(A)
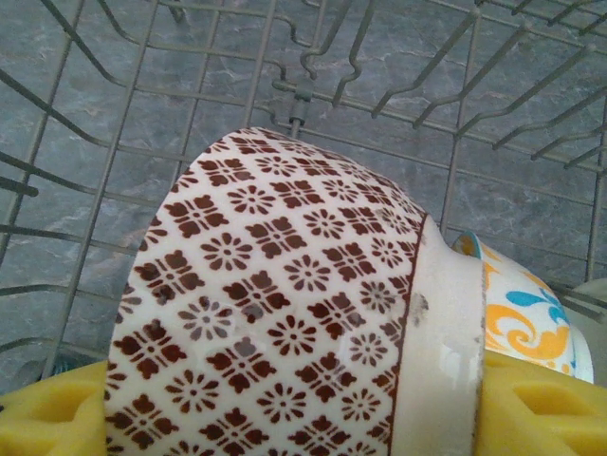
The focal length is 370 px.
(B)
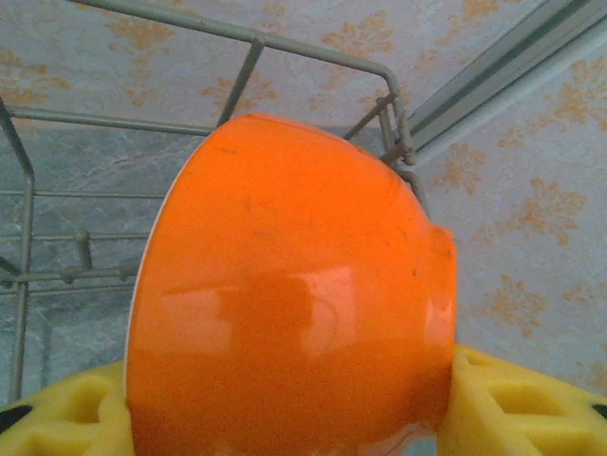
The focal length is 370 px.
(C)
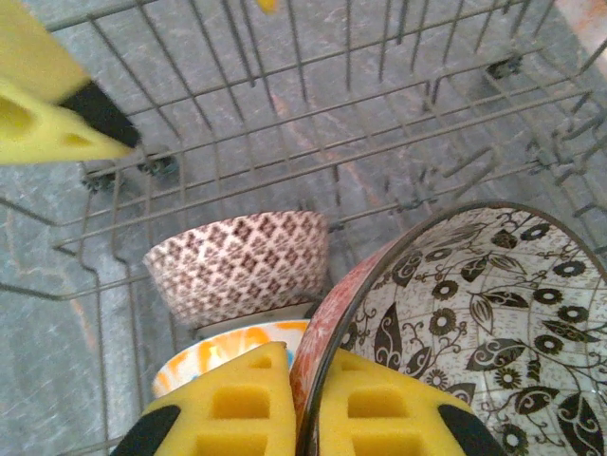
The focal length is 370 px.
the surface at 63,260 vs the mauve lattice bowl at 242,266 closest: mauve lattice bowl at 242,266
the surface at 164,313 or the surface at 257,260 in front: surface at 257,260
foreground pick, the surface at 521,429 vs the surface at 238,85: surface at 521,429
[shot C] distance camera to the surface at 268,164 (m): 0.33
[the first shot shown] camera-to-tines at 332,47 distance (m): 0.28
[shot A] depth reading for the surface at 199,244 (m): 0.07
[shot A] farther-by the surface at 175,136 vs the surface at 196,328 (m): 0.20
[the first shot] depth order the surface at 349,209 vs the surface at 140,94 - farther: surface at 140,94
